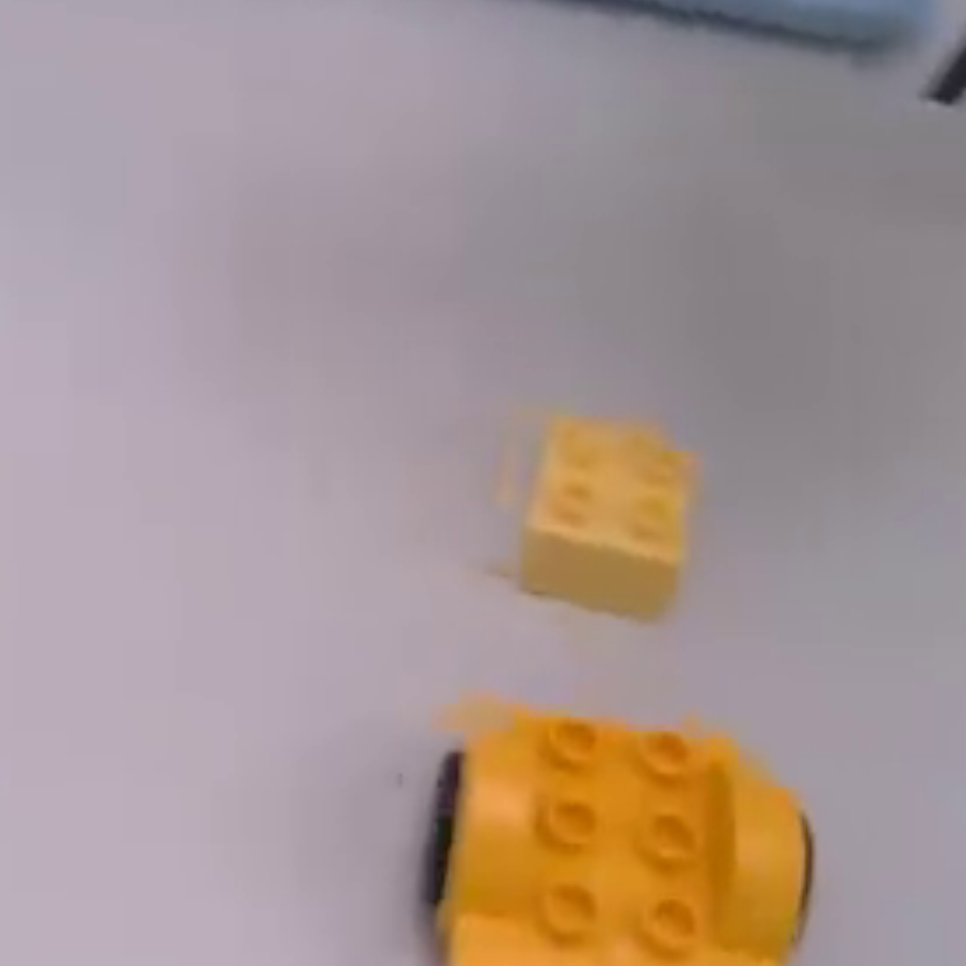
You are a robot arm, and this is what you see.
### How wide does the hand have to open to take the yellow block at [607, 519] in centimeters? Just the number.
3.1

